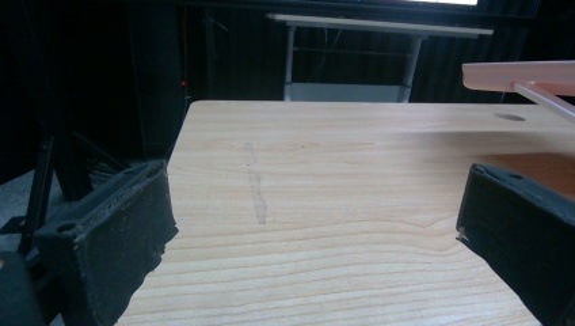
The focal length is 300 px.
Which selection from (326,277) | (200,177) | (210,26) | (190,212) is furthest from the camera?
(210,26)

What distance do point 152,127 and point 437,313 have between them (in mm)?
1290

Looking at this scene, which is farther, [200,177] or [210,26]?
[210,26]

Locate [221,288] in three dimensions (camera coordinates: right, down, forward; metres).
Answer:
(-0.040, 0.075, 0.177)

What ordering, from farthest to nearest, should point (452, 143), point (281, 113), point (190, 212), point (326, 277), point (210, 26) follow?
1. point (210, 26)
2. point (281, 113)
3. point (452, 143)
4. point (190, 212)
5. point (326, 277)

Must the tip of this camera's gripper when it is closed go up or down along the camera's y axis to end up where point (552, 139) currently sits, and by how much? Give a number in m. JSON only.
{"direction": "up", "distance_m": 0.043}

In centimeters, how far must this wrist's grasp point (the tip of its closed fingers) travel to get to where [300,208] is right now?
14.3

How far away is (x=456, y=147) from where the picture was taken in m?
0.389

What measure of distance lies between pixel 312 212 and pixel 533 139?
1.289 feet

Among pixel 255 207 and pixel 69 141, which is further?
pixel 69 141

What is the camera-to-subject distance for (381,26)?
3.264 ft

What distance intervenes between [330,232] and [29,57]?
0.844 metres

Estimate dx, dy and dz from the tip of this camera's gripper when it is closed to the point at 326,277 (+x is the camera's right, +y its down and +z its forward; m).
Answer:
(0.015, 0.066, 0.074)

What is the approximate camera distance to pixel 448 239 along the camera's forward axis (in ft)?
0.738

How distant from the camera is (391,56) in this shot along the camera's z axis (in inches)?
51.84

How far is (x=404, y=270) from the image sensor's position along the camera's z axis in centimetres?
19.6

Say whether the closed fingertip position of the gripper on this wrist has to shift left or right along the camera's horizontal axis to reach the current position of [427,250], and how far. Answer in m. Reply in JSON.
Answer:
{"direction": "right", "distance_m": 0.093}

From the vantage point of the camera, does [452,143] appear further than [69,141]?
No

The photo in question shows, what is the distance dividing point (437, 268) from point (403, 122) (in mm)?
313

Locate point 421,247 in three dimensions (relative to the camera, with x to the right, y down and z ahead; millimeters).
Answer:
(98, 62, 216)

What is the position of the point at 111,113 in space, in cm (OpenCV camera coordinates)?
(-72.9, -20.7, 121.4)

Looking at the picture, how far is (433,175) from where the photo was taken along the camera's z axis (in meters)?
0.315

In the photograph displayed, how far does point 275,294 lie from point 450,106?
54.8 centimetres

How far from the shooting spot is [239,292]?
0.175 meters

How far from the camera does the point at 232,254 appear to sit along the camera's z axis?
0.202 metres

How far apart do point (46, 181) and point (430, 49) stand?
5.251 ft

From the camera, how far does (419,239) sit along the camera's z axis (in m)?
0.224
